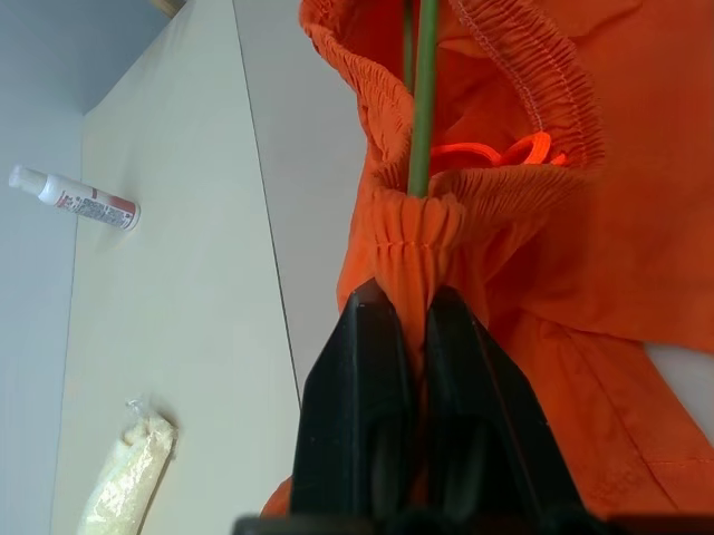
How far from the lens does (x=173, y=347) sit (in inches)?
17.52

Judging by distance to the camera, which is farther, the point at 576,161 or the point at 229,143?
the point at 229,143

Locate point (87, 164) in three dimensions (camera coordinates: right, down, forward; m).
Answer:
(-0.448, -0.176, 0.725)

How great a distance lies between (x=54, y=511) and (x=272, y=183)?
45.0cm

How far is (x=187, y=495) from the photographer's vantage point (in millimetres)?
375

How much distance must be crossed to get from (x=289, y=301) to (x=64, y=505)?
0.39 meters

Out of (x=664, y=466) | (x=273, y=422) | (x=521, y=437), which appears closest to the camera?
(x=521, y=437)

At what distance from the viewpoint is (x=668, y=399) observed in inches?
7.52

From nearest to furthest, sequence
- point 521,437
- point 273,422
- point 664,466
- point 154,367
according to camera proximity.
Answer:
point 521,437, point 664,466, point 273,422, point 154,367

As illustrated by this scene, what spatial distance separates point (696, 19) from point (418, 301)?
27.8 cm

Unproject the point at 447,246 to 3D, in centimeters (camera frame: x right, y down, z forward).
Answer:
(1.5, -0.4, 7.5)

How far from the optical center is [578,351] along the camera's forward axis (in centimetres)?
20.8

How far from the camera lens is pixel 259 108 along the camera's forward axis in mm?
464

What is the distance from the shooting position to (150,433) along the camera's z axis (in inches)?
15.70

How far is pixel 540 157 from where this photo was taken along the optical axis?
4.60 inches

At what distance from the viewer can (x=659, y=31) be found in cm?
24.3

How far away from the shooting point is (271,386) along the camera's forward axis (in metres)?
0.35

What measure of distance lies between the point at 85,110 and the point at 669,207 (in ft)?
2.99

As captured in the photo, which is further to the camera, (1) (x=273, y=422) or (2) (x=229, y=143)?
(2) (x=229, y=143)

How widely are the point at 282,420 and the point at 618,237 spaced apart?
0.26 meters

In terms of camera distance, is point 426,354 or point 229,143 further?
point 229,143

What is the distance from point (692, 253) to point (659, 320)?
0.115 feet

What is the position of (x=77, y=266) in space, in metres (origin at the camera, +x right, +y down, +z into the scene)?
(-0.412, -0.005, 0.644)
